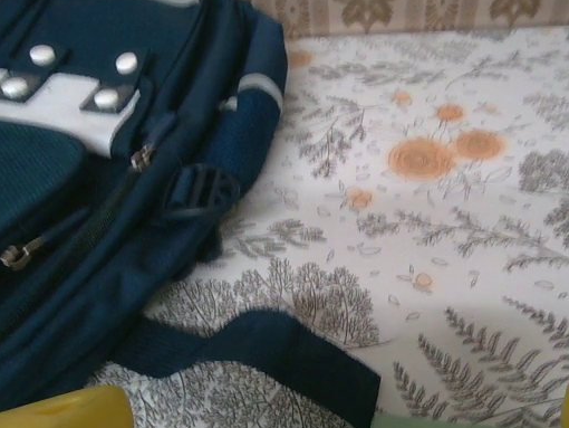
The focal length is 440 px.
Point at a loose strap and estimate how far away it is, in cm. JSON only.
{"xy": [271, 357], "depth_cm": 15.3}
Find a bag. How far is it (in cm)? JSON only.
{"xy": [80, 138], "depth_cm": 24.4}
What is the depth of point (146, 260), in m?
0.194
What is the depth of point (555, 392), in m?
0.180
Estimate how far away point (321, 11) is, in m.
0.407
